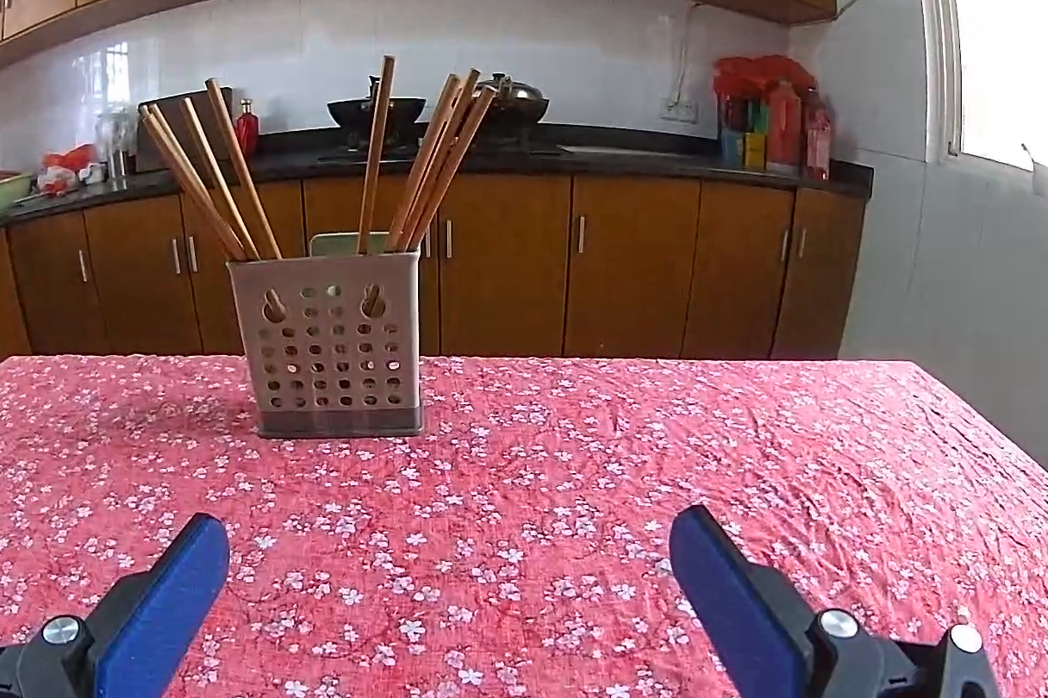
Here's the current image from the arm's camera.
0.2 metres wide hole, the pale perforated plastic utensil holder at <333, 367> pass or not Answer: Yes.
Camera distance of the pale perforated plastic utensil holder at <333, 367>? Answer: ~0.381 metres.
Report the depth value at the red flowered desk cloth at <449, 690>. Answer: ~0.210 metres.
